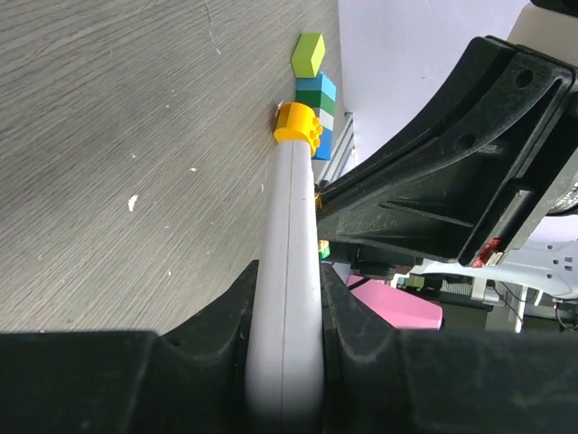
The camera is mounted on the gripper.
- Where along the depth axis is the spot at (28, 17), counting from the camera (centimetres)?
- Around 16.5cm
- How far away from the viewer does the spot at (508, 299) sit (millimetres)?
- Around 963mm
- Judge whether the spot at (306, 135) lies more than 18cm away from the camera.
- Yep
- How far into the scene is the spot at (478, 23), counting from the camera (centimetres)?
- Around 58.3cm
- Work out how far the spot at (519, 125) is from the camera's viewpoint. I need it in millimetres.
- Around 164mm
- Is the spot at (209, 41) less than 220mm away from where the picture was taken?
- Nope
